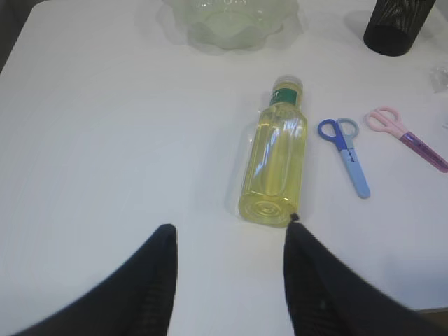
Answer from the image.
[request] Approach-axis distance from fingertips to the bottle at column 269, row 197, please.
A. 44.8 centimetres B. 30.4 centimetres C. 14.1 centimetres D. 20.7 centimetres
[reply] D.
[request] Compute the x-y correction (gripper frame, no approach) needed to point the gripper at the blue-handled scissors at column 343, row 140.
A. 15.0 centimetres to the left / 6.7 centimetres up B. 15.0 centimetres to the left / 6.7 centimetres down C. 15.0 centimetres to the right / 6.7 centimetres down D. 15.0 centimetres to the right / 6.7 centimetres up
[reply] C.
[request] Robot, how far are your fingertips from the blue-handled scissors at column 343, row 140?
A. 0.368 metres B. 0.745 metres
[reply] A.
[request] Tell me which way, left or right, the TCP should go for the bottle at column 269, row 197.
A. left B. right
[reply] B.
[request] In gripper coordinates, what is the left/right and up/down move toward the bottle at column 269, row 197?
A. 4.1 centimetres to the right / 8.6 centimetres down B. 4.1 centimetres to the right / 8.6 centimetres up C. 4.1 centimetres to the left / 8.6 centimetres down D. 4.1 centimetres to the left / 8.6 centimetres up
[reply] A.
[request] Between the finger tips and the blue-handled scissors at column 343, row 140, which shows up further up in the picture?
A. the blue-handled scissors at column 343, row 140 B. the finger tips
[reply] A.
